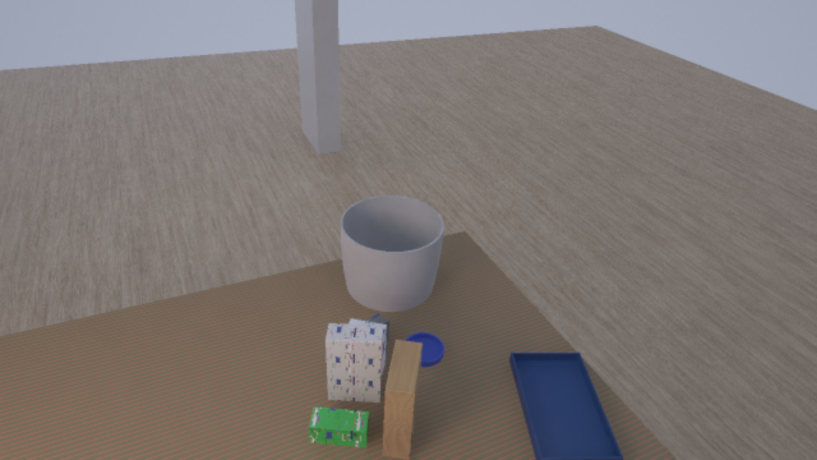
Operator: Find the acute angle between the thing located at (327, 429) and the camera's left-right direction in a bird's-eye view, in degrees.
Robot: approximately 4°
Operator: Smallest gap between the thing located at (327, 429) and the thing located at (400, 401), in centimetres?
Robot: approximately 2.7 centimetres
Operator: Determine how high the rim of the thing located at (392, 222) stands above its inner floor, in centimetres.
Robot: approximately 15.3 centimetres
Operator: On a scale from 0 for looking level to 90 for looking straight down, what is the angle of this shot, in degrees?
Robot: approximately 34°
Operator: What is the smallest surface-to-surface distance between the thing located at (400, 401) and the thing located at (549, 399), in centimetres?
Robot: approximately 18.0 centimetres
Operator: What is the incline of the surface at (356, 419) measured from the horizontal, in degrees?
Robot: approximately 0°
